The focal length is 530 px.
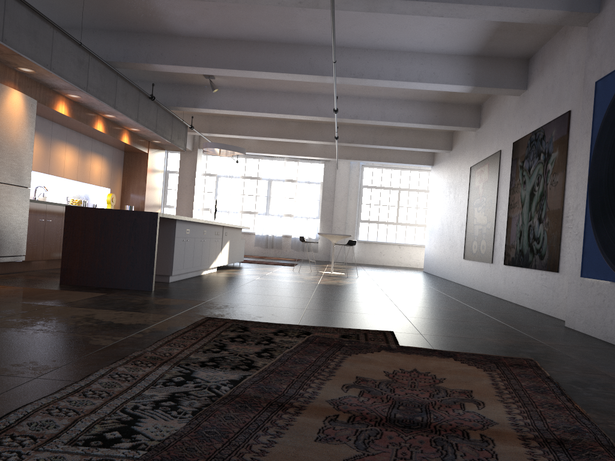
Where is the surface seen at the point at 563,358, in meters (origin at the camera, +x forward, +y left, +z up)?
(4.12, -1.80, -0.90)

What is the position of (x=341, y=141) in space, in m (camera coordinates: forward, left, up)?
(14.54, -0.31, 2.74)

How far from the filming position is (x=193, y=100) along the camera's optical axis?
11705 mm

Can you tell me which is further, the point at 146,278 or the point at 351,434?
the point at 146,278

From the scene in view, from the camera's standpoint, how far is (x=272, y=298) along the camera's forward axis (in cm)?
663

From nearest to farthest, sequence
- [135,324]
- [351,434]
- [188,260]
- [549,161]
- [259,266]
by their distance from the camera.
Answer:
1. [351,434]
2. [135,324]
3. [549,161]
4. [188,260]
5. [259,266]

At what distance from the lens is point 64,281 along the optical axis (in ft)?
21.2

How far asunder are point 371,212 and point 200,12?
13286mm

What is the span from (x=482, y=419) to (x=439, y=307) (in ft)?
15.5

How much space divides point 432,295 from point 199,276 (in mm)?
3949

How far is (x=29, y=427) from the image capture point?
6.25 ft

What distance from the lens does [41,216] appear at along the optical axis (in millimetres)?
7908

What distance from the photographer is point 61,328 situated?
3.80m

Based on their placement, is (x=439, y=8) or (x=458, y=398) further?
(x=439, y=8)

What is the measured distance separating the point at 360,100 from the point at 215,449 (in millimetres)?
10587

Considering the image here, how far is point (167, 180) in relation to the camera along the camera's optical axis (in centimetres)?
2036

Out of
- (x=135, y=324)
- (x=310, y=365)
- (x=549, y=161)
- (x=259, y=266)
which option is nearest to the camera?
(x=310, y=365)

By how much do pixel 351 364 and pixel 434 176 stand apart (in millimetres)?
14403

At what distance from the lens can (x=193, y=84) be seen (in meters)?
11.7

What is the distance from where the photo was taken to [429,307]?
6.93 m

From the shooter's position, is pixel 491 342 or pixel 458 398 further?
pixel 491 342

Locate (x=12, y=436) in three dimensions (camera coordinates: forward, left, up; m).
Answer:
(1.83, 1.09, -0.67)

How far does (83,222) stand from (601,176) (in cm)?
588
